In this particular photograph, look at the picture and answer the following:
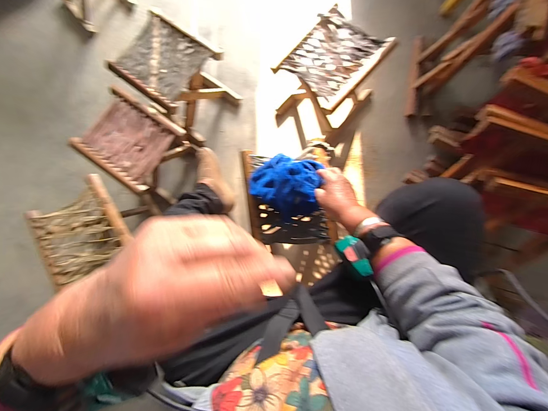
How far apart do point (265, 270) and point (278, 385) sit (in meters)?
0.176

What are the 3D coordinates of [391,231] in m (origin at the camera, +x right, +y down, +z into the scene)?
(0.193, 0.043, 0.396)

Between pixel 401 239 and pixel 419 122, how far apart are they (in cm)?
63.9

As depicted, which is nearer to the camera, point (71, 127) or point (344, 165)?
point (344, 165)

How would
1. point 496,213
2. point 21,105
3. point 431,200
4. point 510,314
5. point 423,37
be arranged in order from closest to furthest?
point 431,200 < point 496,213 < point 510,314 < point 423,37 < point 21,105

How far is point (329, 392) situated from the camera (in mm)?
222

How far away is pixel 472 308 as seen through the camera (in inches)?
11.32

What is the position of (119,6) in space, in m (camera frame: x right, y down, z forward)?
(-0.657, -0.845, 1.026)

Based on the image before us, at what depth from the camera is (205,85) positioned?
35.23 inches

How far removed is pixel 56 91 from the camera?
1054 mm

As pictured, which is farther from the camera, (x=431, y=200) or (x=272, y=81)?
(x=272, y=81)

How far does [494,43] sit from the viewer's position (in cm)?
57.6

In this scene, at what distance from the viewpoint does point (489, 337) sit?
24.7 cm

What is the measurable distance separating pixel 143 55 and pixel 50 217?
20.81 inches

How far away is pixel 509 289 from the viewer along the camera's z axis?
712 mm

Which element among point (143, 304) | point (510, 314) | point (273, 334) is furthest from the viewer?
point (510, 314)

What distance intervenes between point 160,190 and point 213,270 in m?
0.854

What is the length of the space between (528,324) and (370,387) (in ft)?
2.654

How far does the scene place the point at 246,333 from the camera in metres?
0.417

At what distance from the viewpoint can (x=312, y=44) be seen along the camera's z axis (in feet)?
2.214

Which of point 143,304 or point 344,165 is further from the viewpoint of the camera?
point 344,165

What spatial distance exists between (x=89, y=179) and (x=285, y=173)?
1.756 ft

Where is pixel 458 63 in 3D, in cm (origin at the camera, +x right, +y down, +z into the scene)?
(53.0, -40.6, 69.3)
